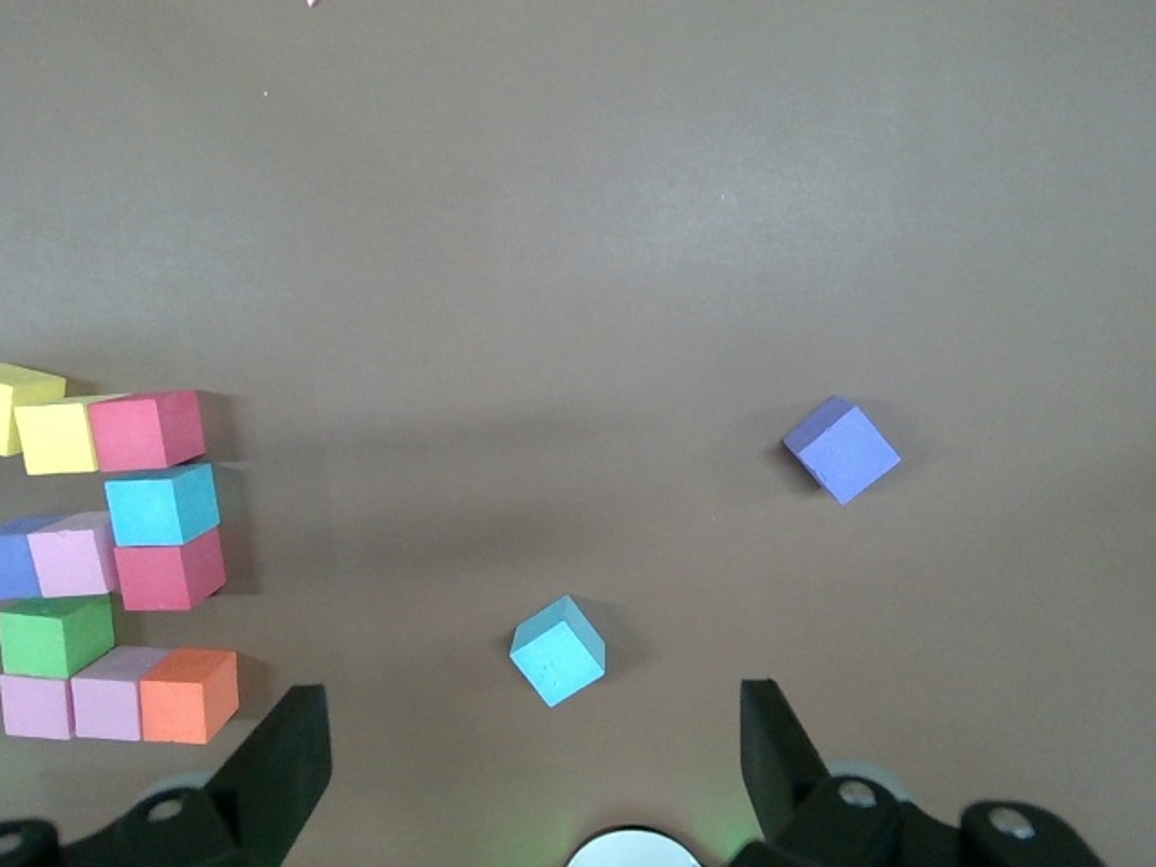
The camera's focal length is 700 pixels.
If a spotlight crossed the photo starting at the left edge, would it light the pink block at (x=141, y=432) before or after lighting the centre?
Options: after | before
before
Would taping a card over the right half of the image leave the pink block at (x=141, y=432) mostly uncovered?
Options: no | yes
yes
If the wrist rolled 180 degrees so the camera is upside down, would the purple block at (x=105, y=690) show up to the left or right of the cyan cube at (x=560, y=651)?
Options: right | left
right
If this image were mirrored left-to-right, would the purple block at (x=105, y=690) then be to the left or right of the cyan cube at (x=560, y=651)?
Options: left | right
right
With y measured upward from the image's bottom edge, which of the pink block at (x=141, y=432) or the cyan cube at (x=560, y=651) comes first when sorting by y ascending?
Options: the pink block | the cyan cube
the cyan cube
